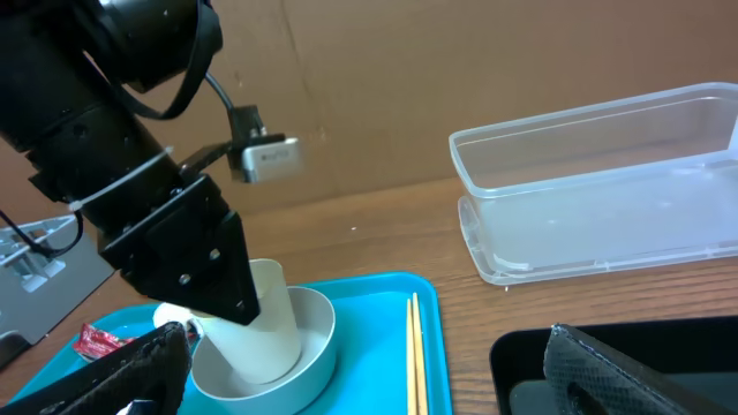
Looking at the gripper, you'd find the round white cup off to the left in this shot.
With respect to the small white bowl near (280, 397), the fingertips show up on the right side of the frame.
